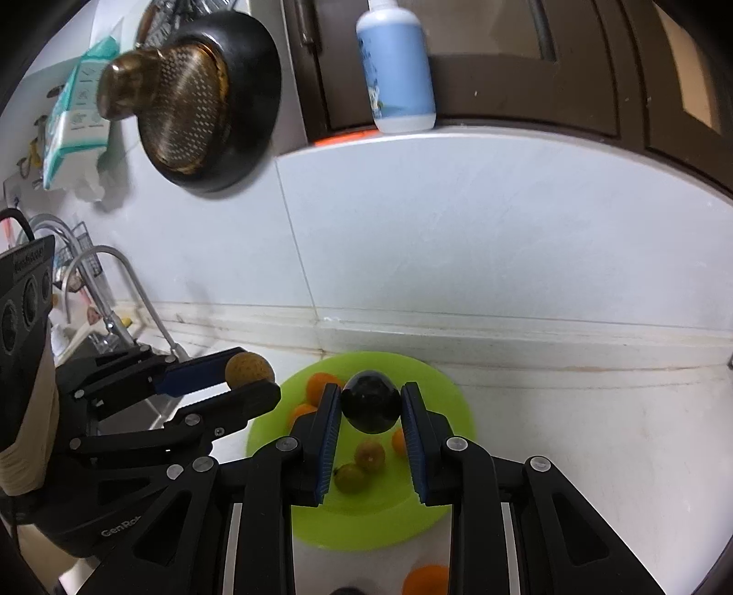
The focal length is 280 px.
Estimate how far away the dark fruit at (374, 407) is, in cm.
11.8
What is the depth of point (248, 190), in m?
0.267
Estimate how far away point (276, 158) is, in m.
0.238
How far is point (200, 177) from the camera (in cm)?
23.6
